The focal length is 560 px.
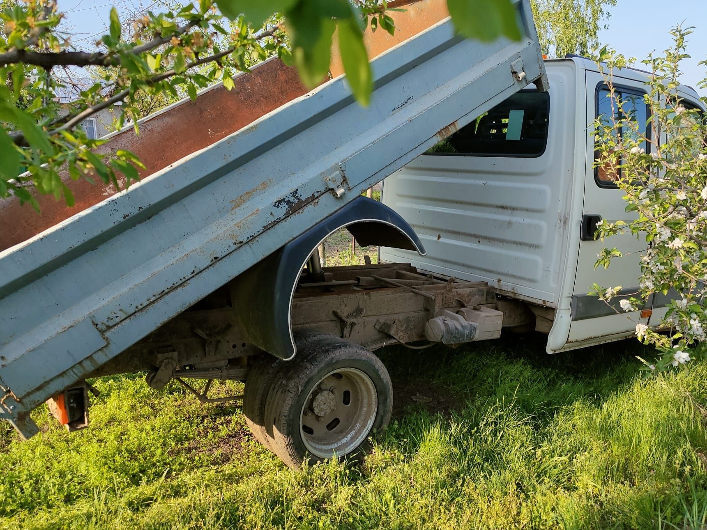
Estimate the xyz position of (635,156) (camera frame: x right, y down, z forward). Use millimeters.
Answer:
(1612, -622, 3218)

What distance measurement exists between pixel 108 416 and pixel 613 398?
11.4 feet

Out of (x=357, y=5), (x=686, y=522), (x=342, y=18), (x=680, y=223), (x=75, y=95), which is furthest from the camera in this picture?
(x=75, y=95)

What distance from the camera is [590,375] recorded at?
4858mm

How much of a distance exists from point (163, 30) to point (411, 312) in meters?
2.51

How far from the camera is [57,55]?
1496 millimetres

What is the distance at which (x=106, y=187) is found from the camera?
10.8 feet

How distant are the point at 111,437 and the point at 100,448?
133 millimetres

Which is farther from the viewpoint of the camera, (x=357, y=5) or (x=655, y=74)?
(x=655, y=74)

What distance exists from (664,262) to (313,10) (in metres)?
3.11

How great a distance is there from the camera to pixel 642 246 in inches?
173

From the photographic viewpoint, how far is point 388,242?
3.59m

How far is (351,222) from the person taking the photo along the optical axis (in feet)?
9.75

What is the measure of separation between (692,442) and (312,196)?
278 cm

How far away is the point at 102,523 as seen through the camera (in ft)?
8.40

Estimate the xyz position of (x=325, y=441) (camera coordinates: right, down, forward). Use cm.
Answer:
(-17, 107, 341)

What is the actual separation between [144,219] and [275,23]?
0.96m

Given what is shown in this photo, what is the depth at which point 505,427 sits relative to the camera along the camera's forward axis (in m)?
3.57

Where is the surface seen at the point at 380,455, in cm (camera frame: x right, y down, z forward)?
(15, 111, 325)

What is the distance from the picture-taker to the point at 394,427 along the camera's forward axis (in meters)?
3.55

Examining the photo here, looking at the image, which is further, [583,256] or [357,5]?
[583,256]

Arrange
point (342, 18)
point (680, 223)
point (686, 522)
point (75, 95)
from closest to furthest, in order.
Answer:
1. point (342, 18)
2. point (686, 522)
3. point (680, 223)
4. point (75, 95)

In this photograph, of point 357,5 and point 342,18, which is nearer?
point 342,18
